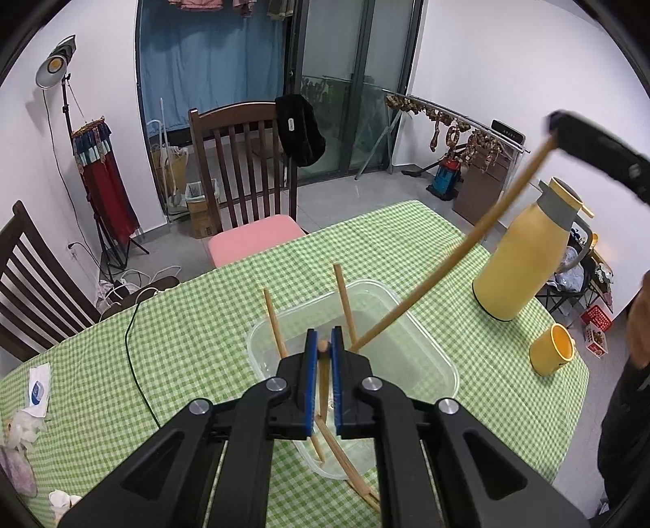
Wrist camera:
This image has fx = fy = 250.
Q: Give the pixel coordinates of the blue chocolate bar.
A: not in the image
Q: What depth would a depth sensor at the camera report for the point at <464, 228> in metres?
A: 2.04 metres
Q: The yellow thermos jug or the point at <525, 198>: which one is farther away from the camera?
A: the point at <525, 198>
